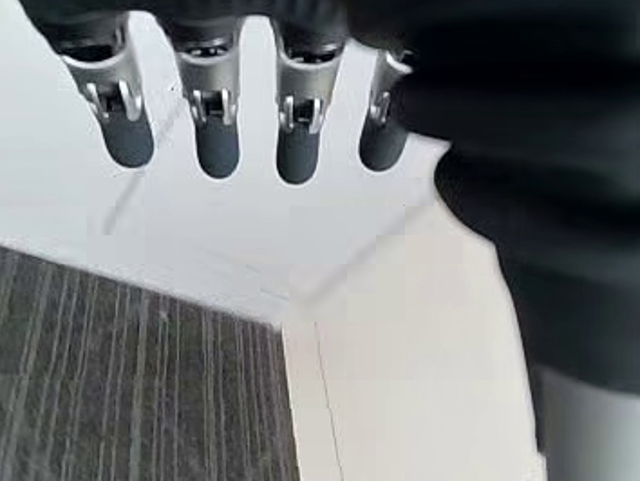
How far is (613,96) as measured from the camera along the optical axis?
0.049 m

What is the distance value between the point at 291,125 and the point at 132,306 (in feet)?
2.230

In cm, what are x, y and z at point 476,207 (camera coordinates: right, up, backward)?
(1.8, 0.4, -6.5)

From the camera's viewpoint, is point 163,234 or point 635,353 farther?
point 163,234

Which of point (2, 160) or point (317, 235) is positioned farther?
point (317, 235)

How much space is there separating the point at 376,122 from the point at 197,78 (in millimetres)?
52

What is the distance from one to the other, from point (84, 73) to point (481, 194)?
0.107 m

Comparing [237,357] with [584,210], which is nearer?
[584,210]

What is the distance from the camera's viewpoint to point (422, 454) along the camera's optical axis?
2.217ft

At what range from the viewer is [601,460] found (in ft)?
0.208

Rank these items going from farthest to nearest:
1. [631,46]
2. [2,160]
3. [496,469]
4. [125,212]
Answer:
1. [125,212]
2. [2,160]
3. [496,469]
4. [631,46]

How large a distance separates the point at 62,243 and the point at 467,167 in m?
0.824

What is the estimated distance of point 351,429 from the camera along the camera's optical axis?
2.589 ft

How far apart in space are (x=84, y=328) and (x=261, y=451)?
29.6 centimetres

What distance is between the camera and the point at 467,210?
67mm

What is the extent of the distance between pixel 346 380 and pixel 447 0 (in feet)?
2.655

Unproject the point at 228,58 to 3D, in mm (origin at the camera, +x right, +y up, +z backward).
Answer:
(-24, 47, -149)

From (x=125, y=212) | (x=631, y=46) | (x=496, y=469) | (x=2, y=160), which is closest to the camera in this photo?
(x=631, y=46)

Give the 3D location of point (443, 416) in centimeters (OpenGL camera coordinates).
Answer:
(14.6, -21.0, -66.8)

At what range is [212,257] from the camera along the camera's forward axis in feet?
2.900

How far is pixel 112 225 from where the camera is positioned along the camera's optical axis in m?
0.797

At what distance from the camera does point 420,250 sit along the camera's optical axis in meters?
0.783

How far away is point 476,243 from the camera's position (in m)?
0.708
